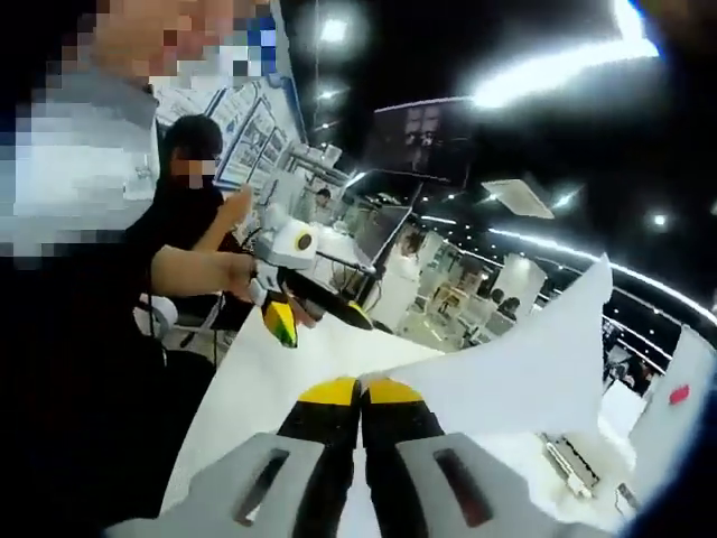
Looking at pixel 509,127 and pixel 290,184, the one further back is pixel 290,184.
Measured from the camera, the table at 270,370 is 0.34 meters away.
Along the camera's viewing axis, pixel 419,308 is 2.99 meters out.
Pixel 551,212 has a depth from the camera of 2.38 meters.
Of pixel 443,324 and pixel 213,230, the more remote from the camera is pixel 443,324.
The distance between the lens and pixel 259,266 is 0.28 meters.
Between pixel 259,266 and the table at 270,370, the distance is 0.18 meters.
Straight-line distance, pixel 551,212 to pixel 290,184: 4.41 meters.
